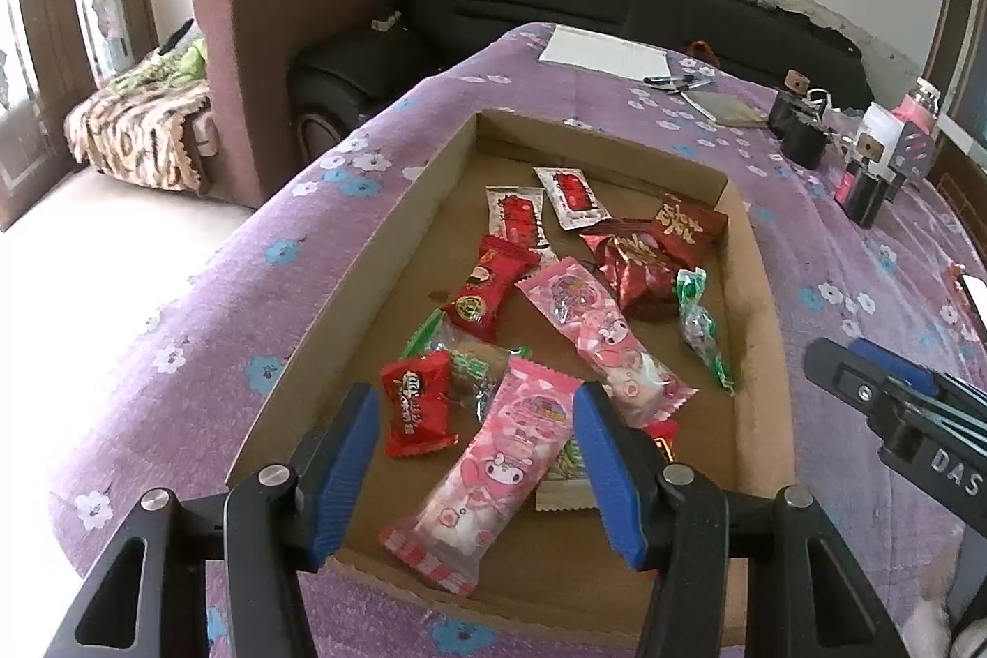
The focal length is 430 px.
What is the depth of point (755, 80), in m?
1.167
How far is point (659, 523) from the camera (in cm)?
6.7
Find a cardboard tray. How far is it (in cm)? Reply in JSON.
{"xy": [552, 576], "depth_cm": 13.4}
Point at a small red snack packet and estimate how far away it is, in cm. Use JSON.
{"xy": [417, 383], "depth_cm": 17.1}
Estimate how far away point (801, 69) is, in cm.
108.5
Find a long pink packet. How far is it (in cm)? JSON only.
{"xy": [564, 292], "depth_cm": 20.3}
